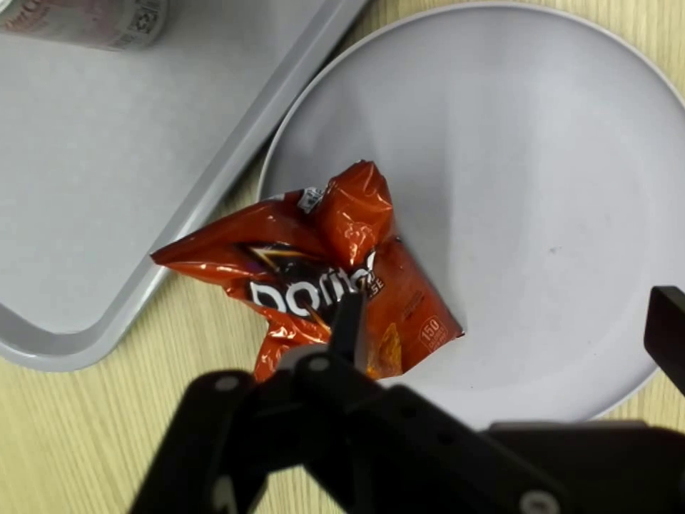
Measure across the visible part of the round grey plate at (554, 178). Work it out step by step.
True span ≈ 26.2 cm
Opposite edges: (384, 28), (641, 387)
Span in the image = √((641 - 384)² + (387 - 28)²) = 442 px
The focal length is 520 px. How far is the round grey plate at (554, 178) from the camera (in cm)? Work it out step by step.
Depth = focal length · true span / span in the image = 520 · 26.2 / 442 = 30.8 cm
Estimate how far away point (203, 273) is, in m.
0.233
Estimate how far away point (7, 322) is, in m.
0.334
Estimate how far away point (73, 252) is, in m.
0.325
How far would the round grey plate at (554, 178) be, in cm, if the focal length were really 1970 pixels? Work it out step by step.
Depth = focal length · true span / span in the image = 1970 · 26.2 / 442 = 116.8 cm
